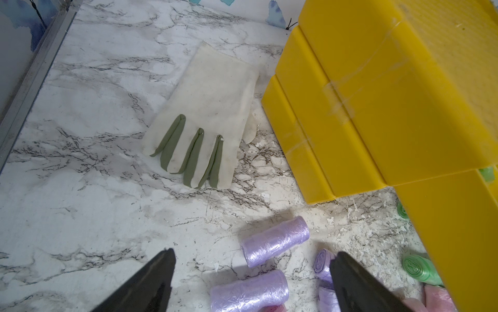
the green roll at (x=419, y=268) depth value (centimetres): 28.9
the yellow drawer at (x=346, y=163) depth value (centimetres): 20.1
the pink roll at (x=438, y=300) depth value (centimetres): 28.2
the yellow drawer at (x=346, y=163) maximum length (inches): 7.8
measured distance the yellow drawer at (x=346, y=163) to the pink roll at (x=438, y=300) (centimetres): 29.7
